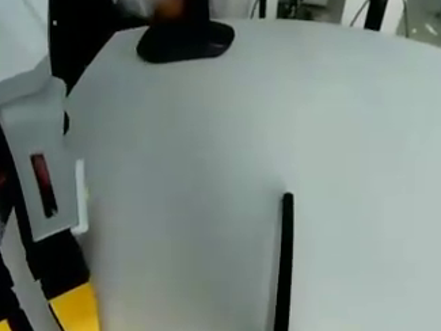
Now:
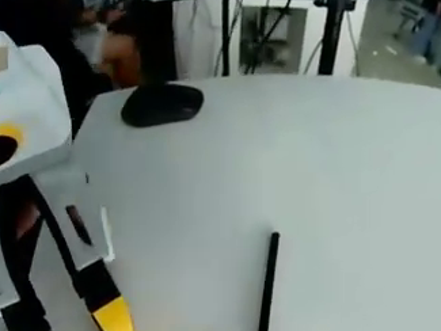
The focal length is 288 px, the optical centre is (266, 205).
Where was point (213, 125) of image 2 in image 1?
[242, 64]
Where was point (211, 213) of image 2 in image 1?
[229, 167]
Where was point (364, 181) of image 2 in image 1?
[419, 150]
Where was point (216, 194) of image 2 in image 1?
[238, 144]
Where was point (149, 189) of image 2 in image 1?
[157, 132]
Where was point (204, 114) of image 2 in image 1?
[233, 52]
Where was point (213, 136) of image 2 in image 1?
[242, 77]
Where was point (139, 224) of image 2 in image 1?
[137, 174]
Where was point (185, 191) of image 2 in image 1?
[199, 138]
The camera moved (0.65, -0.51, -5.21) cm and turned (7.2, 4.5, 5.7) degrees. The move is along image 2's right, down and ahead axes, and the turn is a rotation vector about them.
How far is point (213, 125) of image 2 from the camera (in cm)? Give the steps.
In image 1: (242, 64)
Lens distortion: too large to triangulate
Depth ≈ 31.0 cm
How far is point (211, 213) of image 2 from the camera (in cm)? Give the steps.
In image 1: (229, 167)
Lens distortion: small
With the camera's turn undone = (229, 167) rotated by (-7.2, -4.5, -5.7) degrees = (204, 208)
Disparity in x = 204 - 211 = -7 px, too small to triangulate
Depth ≈ 23.1 cm
